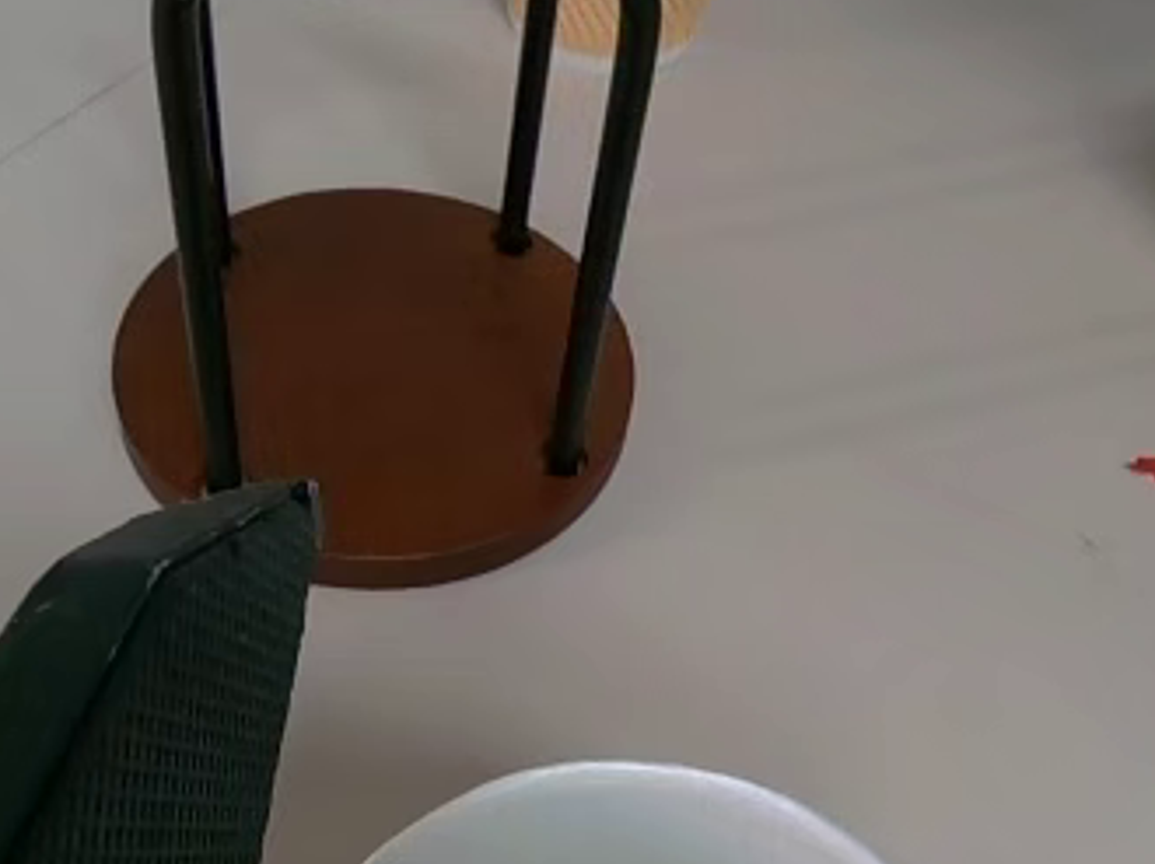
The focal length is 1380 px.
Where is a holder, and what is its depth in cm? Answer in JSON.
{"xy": [288, 295], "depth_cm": 29.4}
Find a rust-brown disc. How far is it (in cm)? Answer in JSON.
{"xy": [397, 348], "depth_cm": 28.7}
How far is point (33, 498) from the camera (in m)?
0.26
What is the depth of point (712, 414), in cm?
29.7
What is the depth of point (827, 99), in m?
0.38
